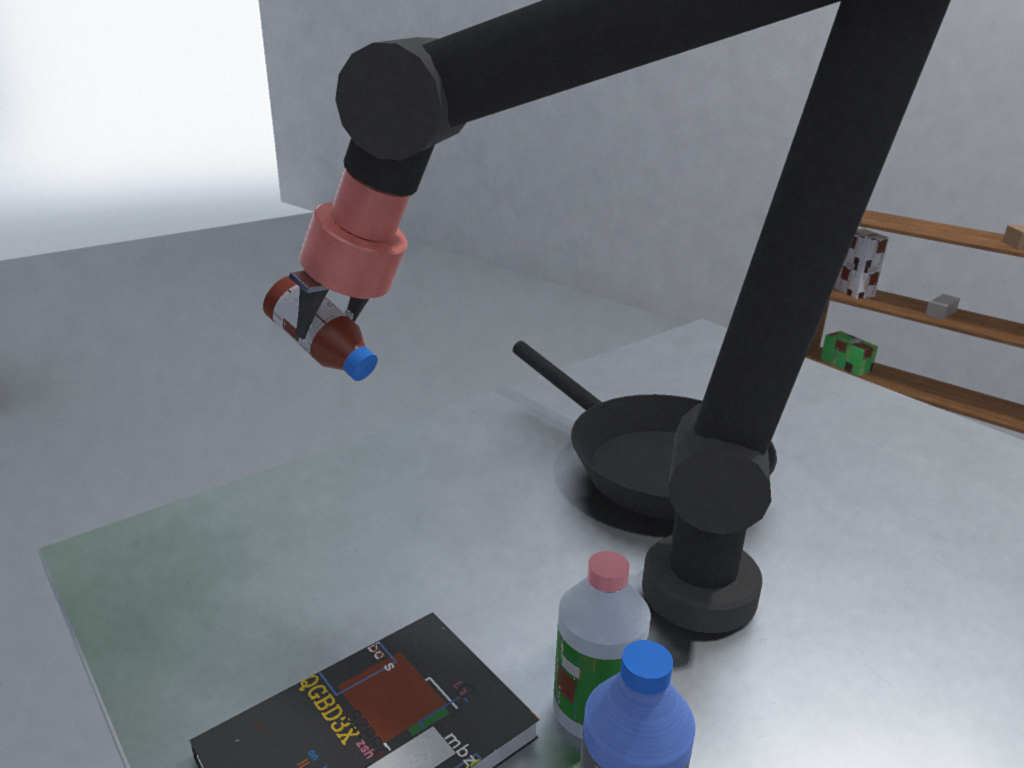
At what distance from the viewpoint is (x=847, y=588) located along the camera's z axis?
0.763 meters

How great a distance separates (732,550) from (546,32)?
455 millimetres

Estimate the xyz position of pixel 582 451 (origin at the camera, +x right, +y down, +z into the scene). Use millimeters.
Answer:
(85, 81, 935)

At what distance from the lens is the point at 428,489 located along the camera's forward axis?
90.1 cm

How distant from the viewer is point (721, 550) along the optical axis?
2.257 feet

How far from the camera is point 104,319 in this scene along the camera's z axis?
11.440 feet

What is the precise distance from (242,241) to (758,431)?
4.443 m

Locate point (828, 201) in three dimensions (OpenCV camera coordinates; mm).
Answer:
(220, -127, 539)

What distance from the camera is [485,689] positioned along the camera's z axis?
618 millimetres

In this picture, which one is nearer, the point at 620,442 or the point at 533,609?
the point at 533,609

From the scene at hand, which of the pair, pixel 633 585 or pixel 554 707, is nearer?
pixel 554 707

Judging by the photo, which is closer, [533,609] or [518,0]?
[533,609]

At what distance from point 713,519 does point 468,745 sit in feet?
0.877

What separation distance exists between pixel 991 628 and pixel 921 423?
405mm

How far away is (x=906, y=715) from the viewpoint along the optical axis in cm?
62.9

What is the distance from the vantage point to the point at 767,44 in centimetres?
294.4

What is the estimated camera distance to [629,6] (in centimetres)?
52.0
